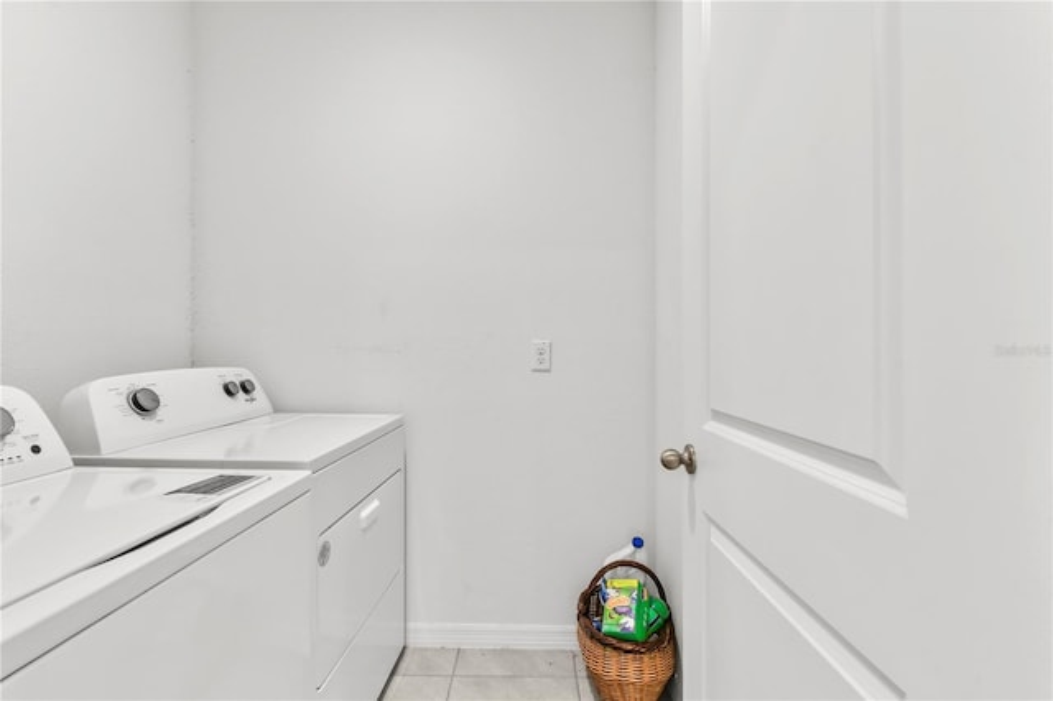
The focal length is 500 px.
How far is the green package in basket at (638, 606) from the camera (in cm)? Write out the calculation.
Endpoints: (601, 611), (669, 611)
Physical size ~ 20.0 cm
Size in pixels = 669 - 601 = 68 px
Distance from the camera = focal length * physical size / size in pixels = 500 * 20.0 / 68 = 147.1 cm
